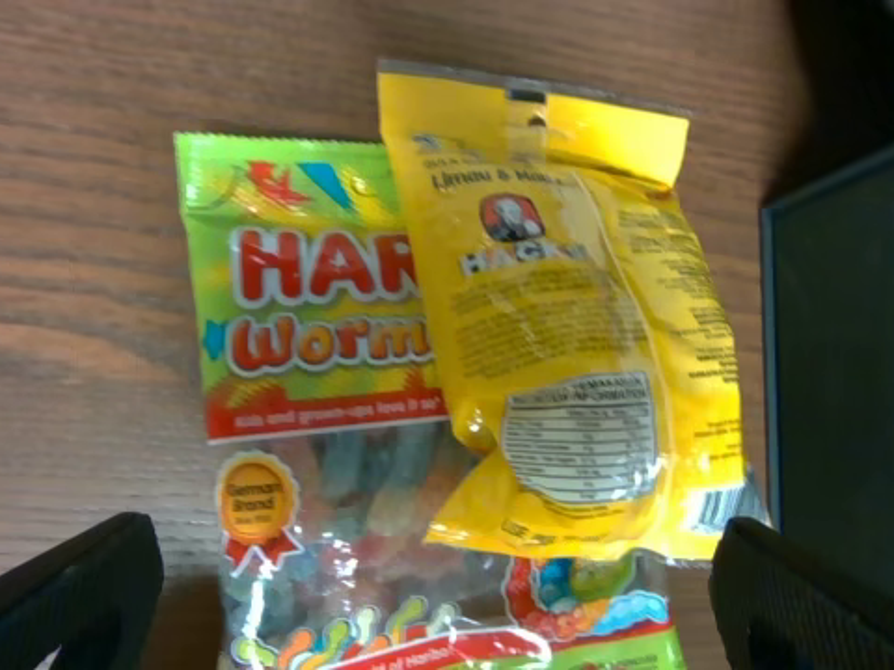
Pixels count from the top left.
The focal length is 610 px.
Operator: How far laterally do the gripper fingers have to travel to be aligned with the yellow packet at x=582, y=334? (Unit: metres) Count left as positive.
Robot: -0.038
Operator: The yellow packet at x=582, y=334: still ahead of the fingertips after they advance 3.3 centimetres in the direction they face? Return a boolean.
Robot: true
